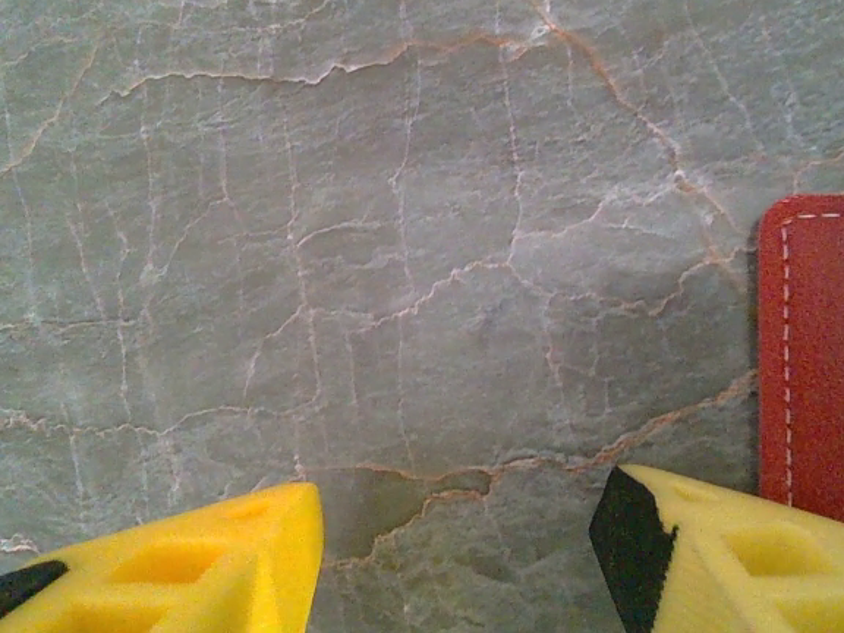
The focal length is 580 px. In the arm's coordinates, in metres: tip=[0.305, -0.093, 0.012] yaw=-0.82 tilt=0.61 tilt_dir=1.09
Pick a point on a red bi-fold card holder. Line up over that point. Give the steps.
Red bi-fold card holder: pixel (815, 419)
Where the gripper would land: (476, 488)
Error right in the image ≈ 0.053 m
Error up in the image ≈ 0.012 m
Image right, in the arm's axes = (cos(yaw), sin(yaw)) = (cos(-0.82), sin(-0.82)) = (0.682, -0.731)
Image up, in the arm's axes = (-sin(yaw), cos(yaw)) = (0.731, 0.682)
Move = error right × image right + error up × image up = 0.053 × (0.682, -0.731) + 0.012 × (0.731, 0.682) = (0.045, -0.031) m
New position = tip + move = (0.305, -0.093) + (0.045, -0.031) = (0.350, -0.124) m
Length of the move = √(0.045² + (-0.031)²) = 0.055 m
Lined up already (within 0.02 m)? 0.055 ≥ 0.02, so no
